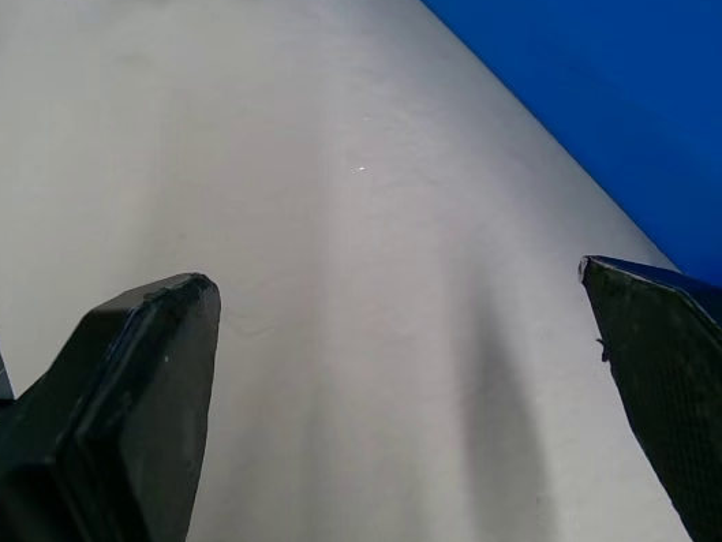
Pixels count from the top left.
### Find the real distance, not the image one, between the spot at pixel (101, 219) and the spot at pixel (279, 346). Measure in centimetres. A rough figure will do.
Approx. 7 cm

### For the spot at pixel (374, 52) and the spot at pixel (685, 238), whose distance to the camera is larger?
The spot at pixel (374, 52)

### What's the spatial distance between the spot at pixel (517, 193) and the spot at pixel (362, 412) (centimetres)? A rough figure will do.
Approx. 8 cm

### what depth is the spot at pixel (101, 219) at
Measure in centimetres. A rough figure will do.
Approx. 17 cm

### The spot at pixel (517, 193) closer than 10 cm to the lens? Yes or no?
No

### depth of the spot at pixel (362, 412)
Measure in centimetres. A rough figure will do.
Approx. 14 cm

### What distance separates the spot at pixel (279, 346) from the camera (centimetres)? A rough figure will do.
Approx. 15 cm

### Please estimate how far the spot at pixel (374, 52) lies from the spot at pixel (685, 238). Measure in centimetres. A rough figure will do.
Approx. 12 cm

